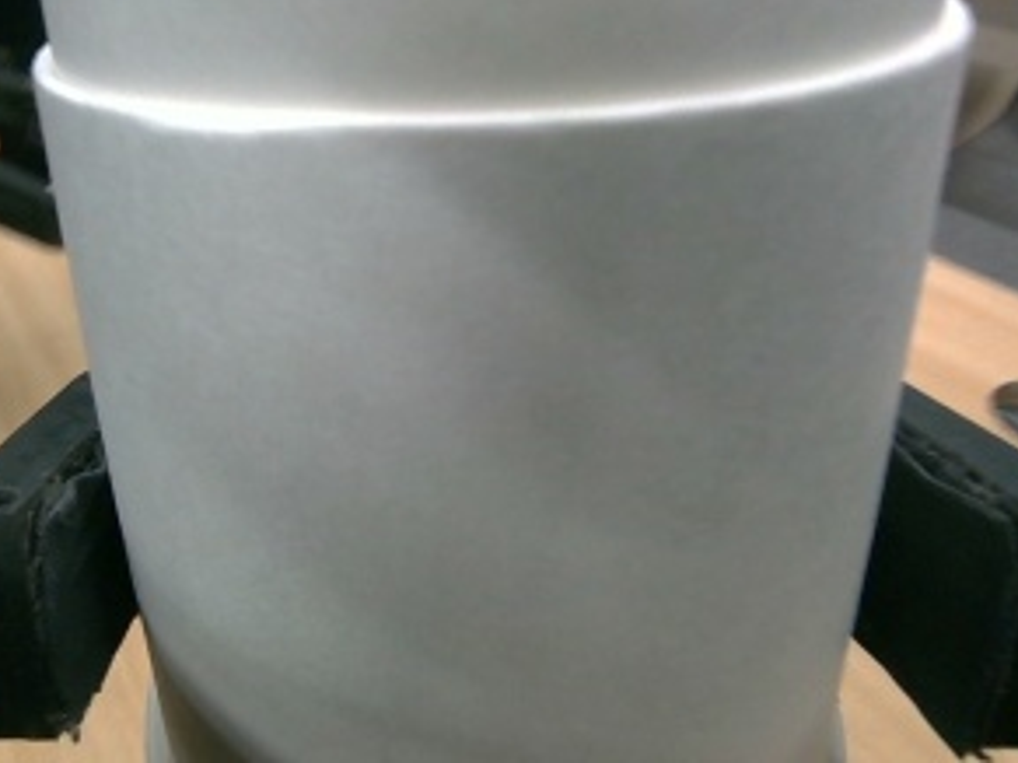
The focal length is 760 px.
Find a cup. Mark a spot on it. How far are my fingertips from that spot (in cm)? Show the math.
Where the fingertips would meet: at (468, 386), depth ≈ 11.2 cm
Cup: at (509, 358), depth ≈ 4.5 cm
Forward = object depth - fingertip depth = 4.5 - 11.2 = -6.7 cm
Right of the fingertips ≈ -0.3 cm
Down from the fingertips ≈ -0.6 cm
Straight-line distance = sqrt(forward^2 + right^2 + down^2) = sqrt((-6.7)^2 + (-0.3)^2 + (-0.6)^2) = 6.7 cm
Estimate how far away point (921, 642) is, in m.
0.07
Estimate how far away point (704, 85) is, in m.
0.04
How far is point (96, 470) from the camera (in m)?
0.07
